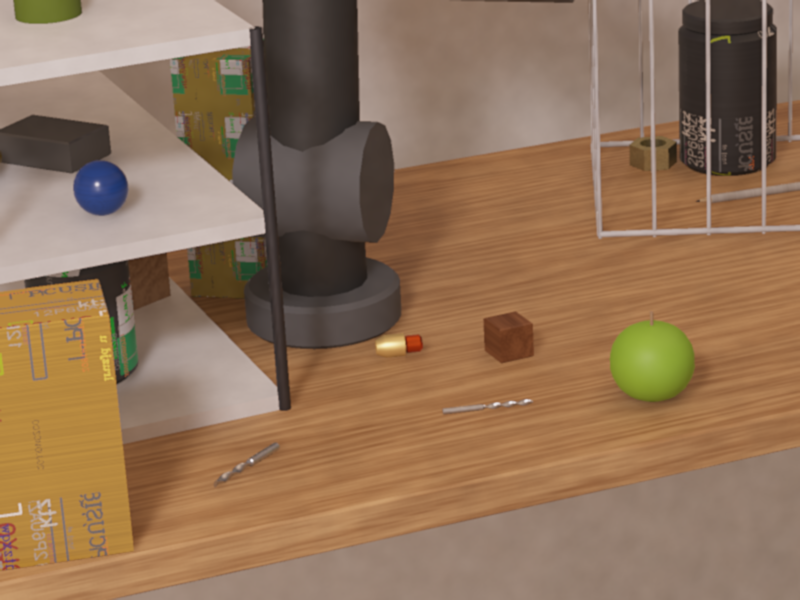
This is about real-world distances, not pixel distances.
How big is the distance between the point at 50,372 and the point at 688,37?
85.5cm

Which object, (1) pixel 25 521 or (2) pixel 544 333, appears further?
(2) pixel 544 333

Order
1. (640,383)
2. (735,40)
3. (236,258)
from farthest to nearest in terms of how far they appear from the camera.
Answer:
(735,40) → (236,258) → (640,383)

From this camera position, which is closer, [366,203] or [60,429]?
[60,429]

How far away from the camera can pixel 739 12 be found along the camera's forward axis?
2161mm

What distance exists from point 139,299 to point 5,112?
0.20 meters

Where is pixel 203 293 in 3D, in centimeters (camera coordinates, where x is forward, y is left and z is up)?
(198.4, 16.2, 0.5)

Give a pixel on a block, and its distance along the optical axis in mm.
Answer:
[54,143], 1824 mm

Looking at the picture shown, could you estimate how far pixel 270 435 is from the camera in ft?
5.67

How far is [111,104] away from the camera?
199.0 centimetres

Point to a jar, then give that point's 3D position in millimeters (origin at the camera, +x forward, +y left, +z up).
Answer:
[727,87], at (2159, -293, 190)

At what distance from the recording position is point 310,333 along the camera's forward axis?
186.2 centimetres

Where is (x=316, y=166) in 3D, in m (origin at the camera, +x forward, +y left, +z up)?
(1.832, 0.063, 0.101)

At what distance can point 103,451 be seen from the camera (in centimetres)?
154.1

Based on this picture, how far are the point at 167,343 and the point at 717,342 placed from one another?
423 millimetres

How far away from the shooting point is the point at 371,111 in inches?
92.60

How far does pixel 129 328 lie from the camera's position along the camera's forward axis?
5.878 feet

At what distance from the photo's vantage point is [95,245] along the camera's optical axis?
5.504ft

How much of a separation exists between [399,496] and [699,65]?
2.266ft
